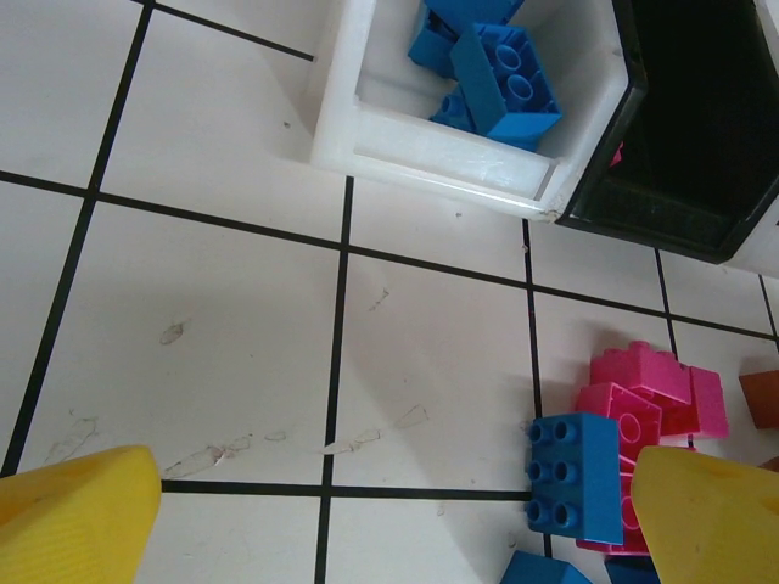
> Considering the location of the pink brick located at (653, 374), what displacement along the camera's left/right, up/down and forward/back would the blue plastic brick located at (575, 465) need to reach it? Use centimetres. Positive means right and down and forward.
[4.6, -3.2, 2.7]
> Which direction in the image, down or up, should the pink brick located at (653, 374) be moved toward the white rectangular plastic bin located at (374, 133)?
up
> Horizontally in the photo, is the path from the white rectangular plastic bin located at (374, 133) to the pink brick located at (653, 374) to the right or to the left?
right
